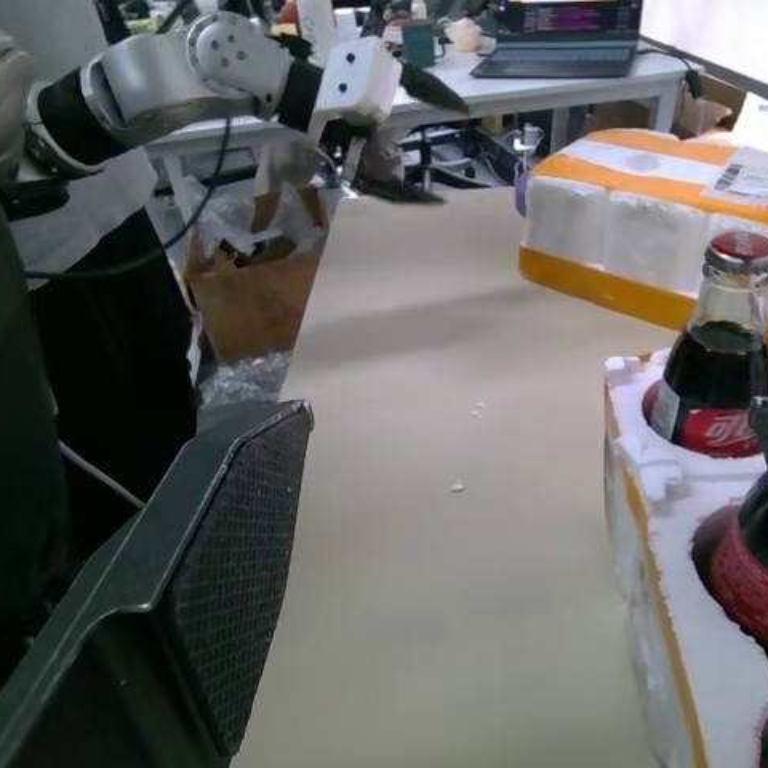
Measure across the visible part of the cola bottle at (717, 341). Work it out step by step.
Actual span ≈ 9.5 cm
Opposite edges: (696, 450), (739, 232)
Span in the image = √((739 - 696)² + (450 - 232)²) = 222 px
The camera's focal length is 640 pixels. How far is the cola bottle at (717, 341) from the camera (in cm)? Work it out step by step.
Distance from the camera = focal length × actual span / span in the image = 640 × 9.5 / 222 = 27.4 cm
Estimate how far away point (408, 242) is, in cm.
68.0
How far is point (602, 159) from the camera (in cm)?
56.6
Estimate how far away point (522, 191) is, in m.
0.67
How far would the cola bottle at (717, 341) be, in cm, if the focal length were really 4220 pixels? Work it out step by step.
Distance from the camera = focal length × actual span / span in the image = 4220 × 9.5 / 222 = 180.6 cm
